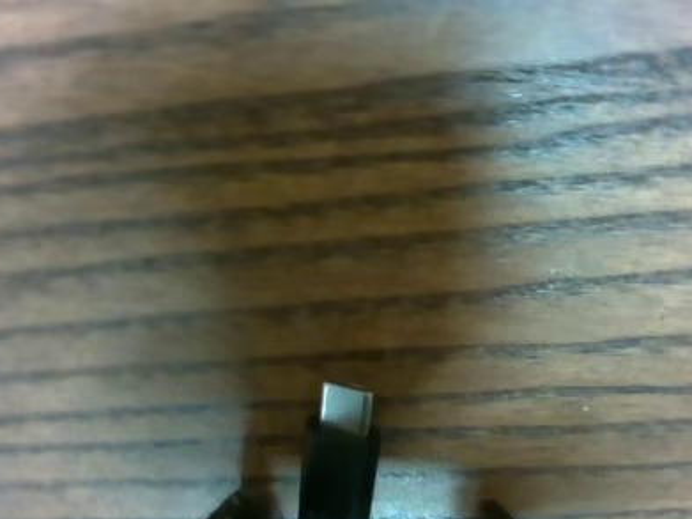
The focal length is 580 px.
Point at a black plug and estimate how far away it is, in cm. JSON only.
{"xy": [342, 443], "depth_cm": 9.1}
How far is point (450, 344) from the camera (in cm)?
9.0
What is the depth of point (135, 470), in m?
0.098
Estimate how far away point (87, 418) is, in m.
0.095
